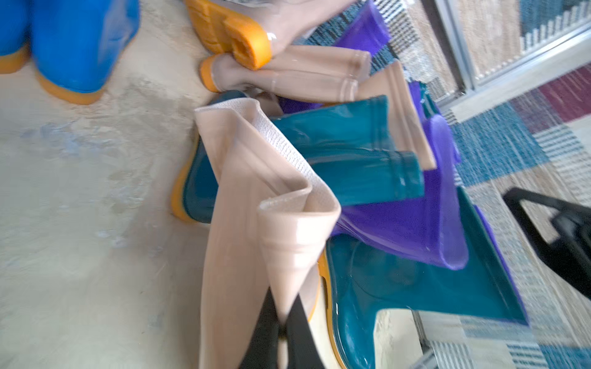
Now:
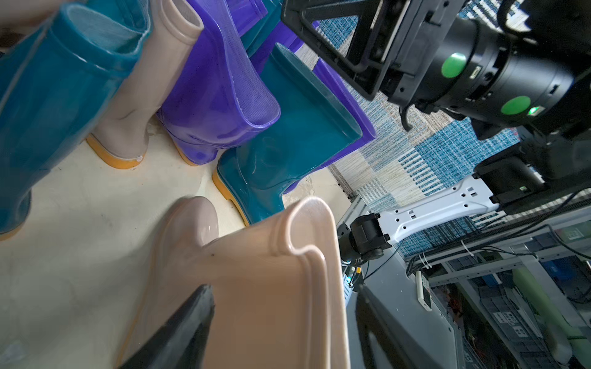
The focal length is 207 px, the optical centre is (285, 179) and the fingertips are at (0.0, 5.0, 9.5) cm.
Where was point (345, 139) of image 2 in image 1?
[503, 312]
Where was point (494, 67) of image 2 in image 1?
out of view
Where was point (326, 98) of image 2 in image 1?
[497, 259]
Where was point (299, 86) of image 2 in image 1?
[469, 232]
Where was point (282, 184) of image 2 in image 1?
[391, 303]
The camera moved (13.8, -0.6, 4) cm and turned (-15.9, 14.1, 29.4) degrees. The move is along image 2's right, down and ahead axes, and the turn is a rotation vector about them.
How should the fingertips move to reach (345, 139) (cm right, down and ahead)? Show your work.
Same point in image 1: (503, 312)
Lens distortion: small
Without the rotation = (503, 312) rotated by (15.9, -14.1, -29.4) degrees = (424, 147)
Shift in x = 424 - 345 = 79 px
Pixels from centre = 424 - 285 = 139 px
Depth = (focal length · move right - pixels from centre · move ahead) / shift = (207 · 13.8 - 139 · 4) / 79 = (2856.6 - 556) / 79 = 2300.6 / 79 = 29.1 cm
Right of the camera ≈ 8.5 cm
Down from the camera ≈ -5.2 cm
From the fingertips = (right, down, depth) - fingertips = (8.5, -5.2, 29.1) - (0.0, 5.0, 9.5) = (8.5, -10.2, 19.6) cm
Between the fingers? no
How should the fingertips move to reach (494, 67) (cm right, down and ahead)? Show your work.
Same point in image 1: out of view, so can't triangulate
Estimated depth ≈ 14.3 cm
Right of the camera ≈ 14.5 cm
Down from the camera ≈ -7.3 cm
From the fingertips = (right, down, depth) - fingertips = (14.5, -7.3, 14.3) - (0.0, 5.0, 9.5) = (14.5, -12.3, 4.8) cm
Between the fingers? no
